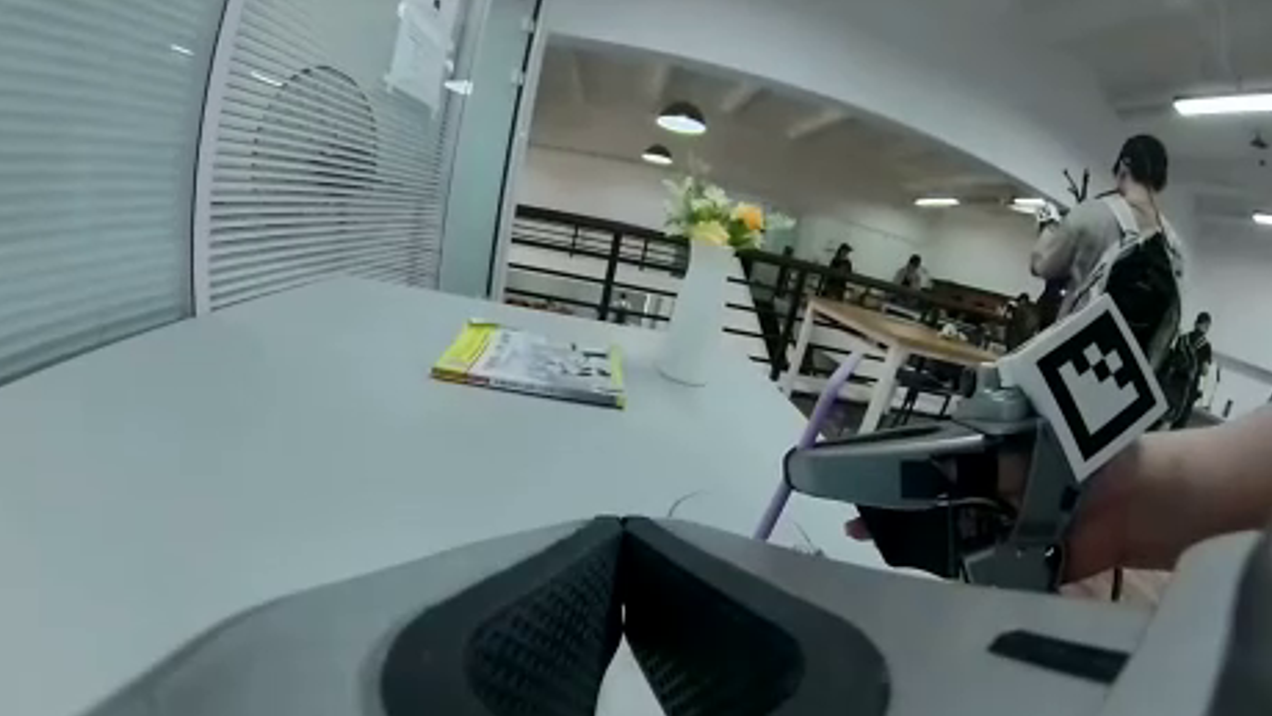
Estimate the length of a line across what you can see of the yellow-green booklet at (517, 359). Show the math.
True span ≈ 25.7 cm
Edge pixels: (450, 348), (621, 377)
Apparent span = sqrt((621 - 450)^2 + (377 - 348)^2) = 173 px
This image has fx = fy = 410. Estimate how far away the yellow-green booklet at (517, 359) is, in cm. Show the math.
Distance = focal length * true span / apparent span = 410 * 25.7 / 173 = 60.9 cm
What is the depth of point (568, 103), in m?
4.068
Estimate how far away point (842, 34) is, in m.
2.362
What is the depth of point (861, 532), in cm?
22.6
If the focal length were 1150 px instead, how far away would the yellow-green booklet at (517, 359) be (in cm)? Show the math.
Distance = focal length * true span / apparent span = 1150 * 25.7 / 173 = 170.8 cm
